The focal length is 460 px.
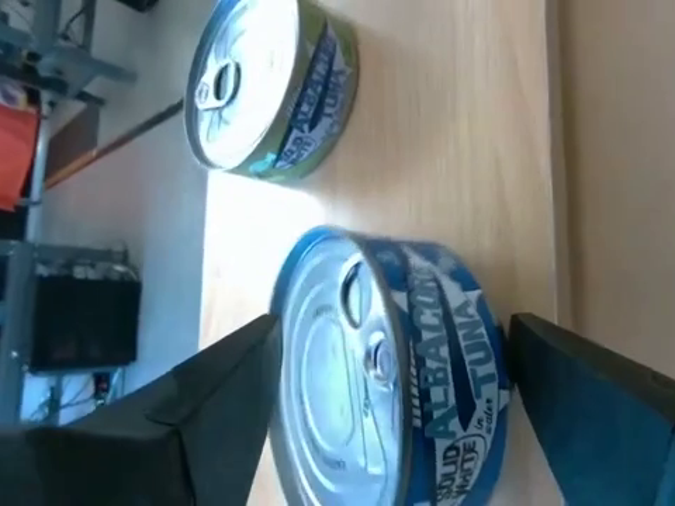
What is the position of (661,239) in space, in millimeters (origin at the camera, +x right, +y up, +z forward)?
(105, 4, 142)

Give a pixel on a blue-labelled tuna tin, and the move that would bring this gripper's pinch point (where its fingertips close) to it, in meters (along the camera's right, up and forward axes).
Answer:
(400, 380), offset (-0.004, -0.004, -0.023)

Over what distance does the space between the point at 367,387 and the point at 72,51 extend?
3578mm

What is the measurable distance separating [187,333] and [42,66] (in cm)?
242.8

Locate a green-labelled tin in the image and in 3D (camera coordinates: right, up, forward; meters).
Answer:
(276, 85), at (-0.023, 0.063, 0.172)

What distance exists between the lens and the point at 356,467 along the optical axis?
0.341 ft

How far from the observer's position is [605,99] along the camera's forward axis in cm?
15.9

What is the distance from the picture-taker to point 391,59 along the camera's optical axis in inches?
6.98

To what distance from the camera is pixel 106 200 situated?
3.13m

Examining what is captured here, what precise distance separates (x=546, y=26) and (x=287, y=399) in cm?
13.4

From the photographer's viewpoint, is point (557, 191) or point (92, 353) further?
point (92, 353)

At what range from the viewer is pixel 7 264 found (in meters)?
2.47

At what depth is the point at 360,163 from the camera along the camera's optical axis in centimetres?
18.3

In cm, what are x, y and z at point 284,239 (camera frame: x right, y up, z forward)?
(-2.4, 0.6, 21.3)

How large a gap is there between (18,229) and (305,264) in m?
4.67

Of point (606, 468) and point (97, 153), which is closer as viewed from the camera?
point (606, 468)

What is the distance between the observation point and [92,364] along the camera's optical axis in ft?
7.66

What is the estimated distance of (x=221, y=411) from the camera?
7.0 cm

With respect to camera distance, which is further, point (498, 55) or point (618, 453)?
point (498, 55)
